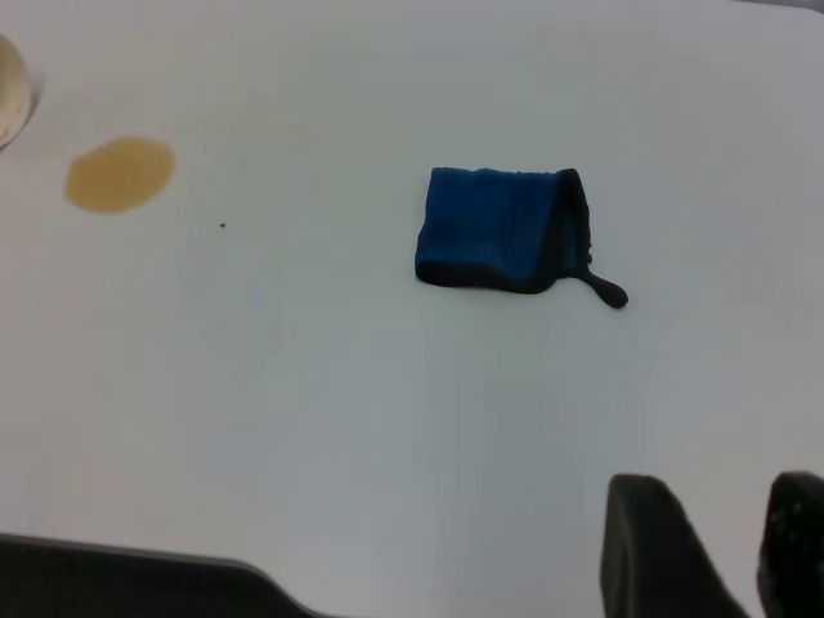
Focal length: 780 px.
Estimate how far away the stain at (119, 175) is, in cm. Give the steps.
True span ≈ 8.7 cm
Edges: (69, 200), (172, 150)
Apparent span = sqrt((172 - 69)^2 + (200 - 150)^2) = 114 px
Depth = focal length * true span / apparent span = 780 * 8.7 / 114 = 59.5 cm
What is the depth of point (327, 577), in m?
0.45
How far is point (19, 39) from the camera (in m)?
0.70
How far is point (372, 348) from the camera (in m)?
0.53
